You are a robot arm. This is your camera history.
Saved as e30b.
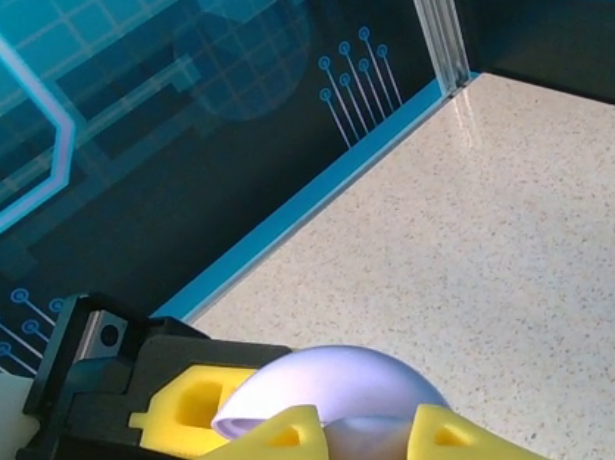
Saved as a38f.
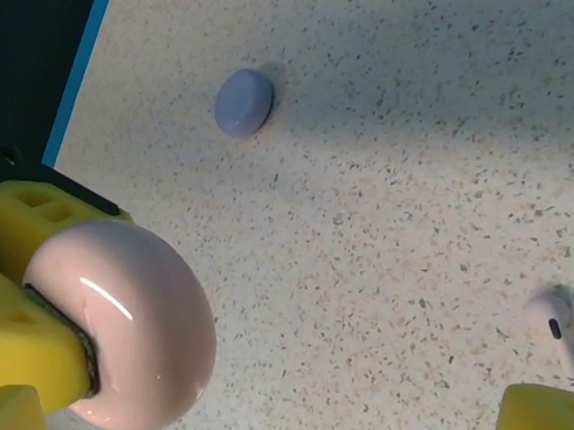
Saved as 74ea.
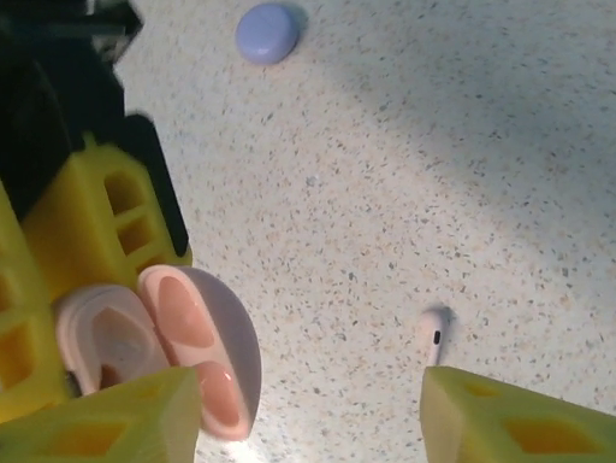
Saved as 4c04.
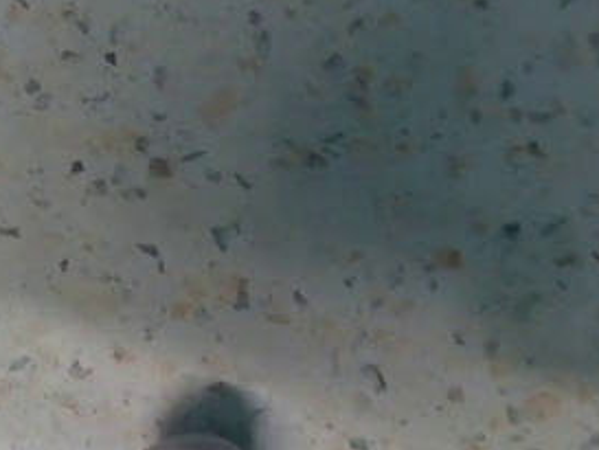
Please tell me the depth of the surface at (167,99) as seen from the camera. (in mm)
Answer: 116 mm
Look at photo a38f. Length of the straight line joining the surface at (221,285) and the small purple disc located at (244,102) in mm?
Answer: 128 mm
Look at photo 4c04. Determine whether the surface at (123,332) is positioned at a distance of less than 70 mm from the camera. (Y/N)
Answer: N
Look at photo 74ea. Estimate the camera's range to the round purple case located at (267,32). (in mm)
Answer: 346 mm
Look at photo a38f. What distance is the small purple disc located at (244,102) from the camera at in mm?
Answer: 368 mm
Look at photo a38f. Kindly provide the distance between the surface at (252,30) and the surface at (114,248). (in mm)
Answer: 345 mm
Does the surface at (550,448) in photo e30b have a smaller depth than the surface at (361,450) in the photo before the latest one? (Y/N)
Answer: N
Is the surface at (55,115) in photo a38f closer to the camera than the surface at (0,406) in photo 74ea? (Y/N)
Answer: N
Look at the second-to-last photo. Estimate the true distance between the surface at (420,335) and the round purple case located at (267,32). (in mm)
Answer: 240 mm
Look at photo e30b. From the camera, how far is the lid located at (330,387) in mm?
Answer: 104 mm
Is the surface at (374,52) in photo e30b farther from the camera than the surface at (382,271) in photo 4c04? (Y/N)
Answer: Y
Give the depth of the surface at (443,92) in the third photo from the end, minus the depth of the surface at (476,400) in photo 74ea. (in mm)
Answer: 208 mm
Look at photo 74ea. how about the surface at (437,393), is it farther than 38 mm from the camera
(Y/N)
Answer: Y
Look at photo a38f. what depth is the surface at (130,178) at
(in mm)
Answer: 496 mm
